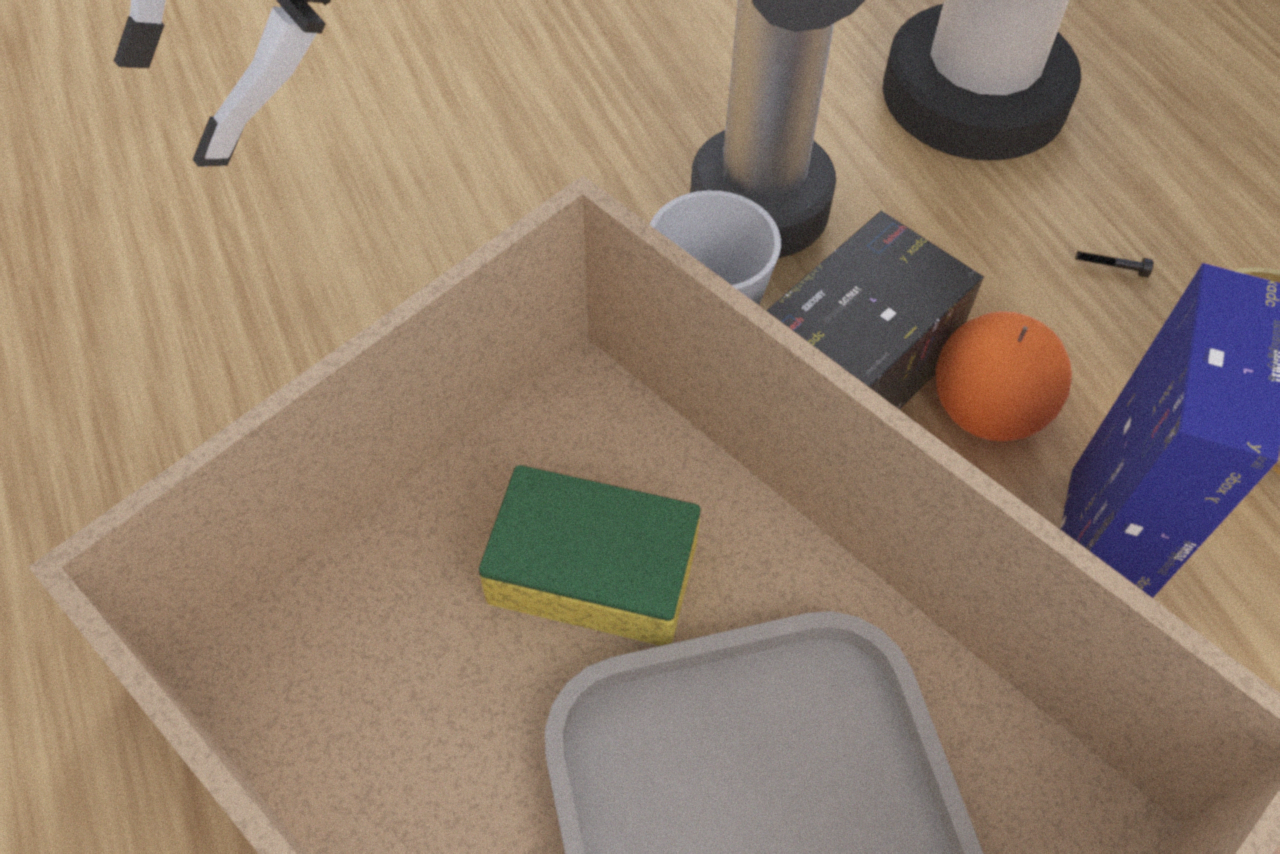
Input: How big is the depth gap between the sponge at pixel column 591, row 554 and the box at pixel column 1183, row 432? Tell me briefly.
Output: That's about 11cm.
Input: Give the depth of the surface at column 1107, row 715 relative to the camera. Tell me briefly.
Output: I'd estimate 51cm.
Input: Which is more close to camera, the bolt at pixel column 1118, row 262 or the surface at column 650, row 595? Tell me briefly.
Output: the surface at column 650, row 595
Input: The surface at column 341, row 504 is how far from the camera? Tell me briefly.
Output: I'd say 58cm.
Input: From the viewpoint of this shot, is the surface at column 398, row 677 under 90cm away? (Y/N)
Output: Y
